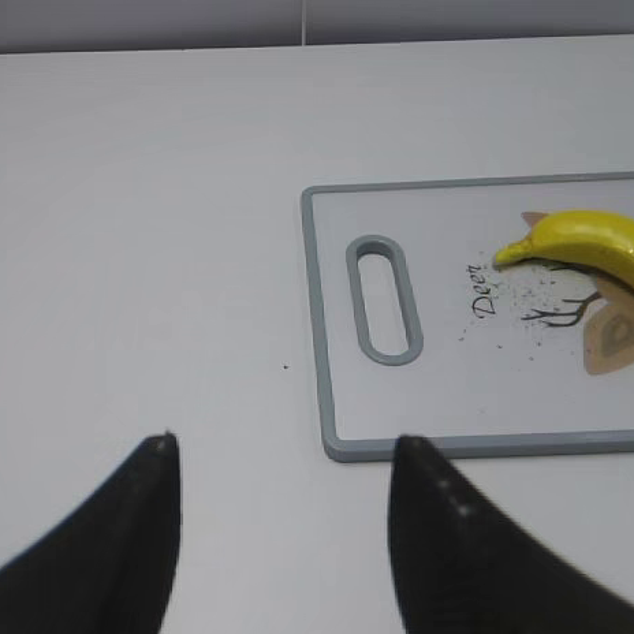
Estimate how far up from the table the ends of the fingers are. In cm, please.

The drop is 22.8 cm.

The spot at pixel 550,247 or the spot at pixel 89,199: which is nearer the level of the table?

The spot at pixel 89,199 is lower.

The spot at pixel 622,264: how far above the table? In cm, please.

Its height is 2.4 cm.

